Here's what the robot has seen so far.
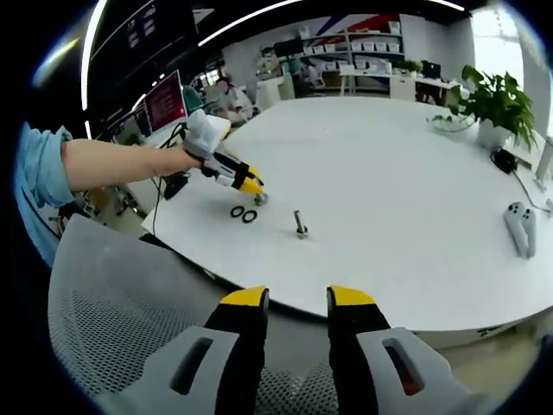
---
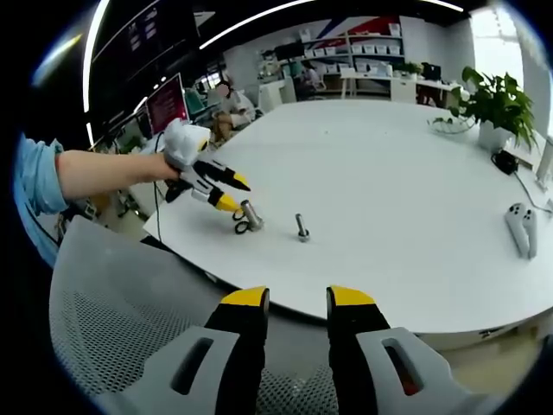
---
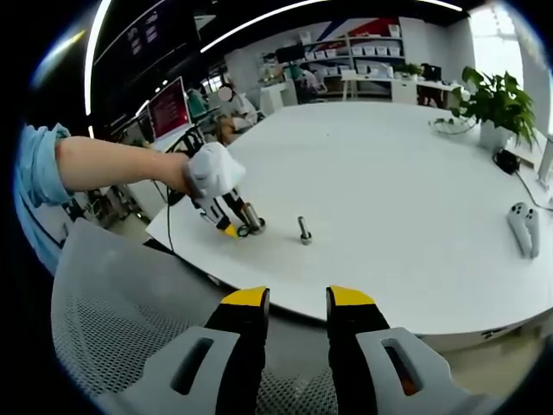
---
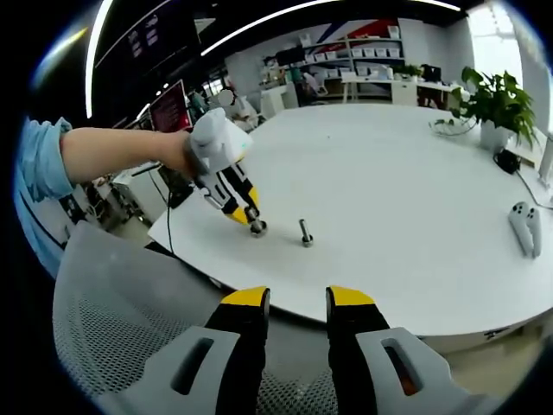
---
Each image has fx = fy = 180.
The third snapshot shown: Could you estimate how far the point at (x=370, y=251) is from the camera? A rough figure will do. 27 cm from the camera.
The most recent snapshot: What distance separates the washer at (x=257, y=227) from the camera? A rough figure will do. Around 35 cm.
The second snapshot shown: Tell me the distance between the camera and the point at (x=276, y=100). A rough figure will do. Somewhere near 335 cm.
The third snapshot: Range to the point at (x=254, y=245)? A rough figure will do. The depth is 34 cm.
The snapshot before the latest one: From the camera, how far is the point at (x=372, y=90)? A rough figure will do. I'd estimate 393 cm.
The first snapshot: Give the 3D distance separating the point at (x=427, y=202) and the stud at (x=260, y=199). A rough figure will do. Straight line: 36 cm.
